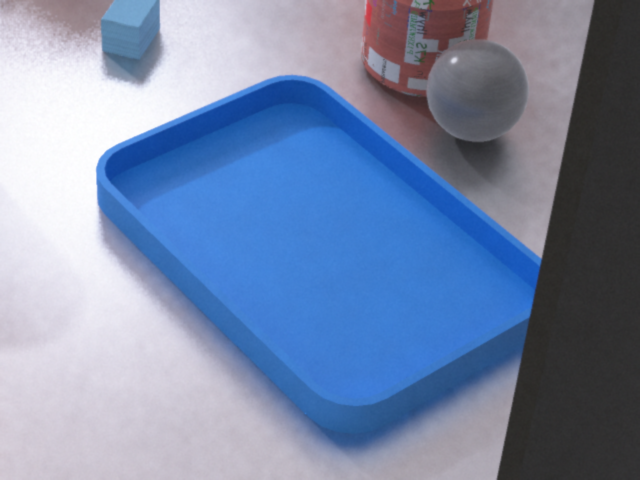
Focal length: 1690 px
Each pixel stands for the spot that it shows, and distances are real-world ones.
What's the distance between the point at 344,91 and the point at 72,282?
10.1 inches

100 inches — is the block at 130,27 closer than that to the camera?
yes

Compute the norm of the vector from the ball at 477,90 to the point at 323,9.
7.5 inches

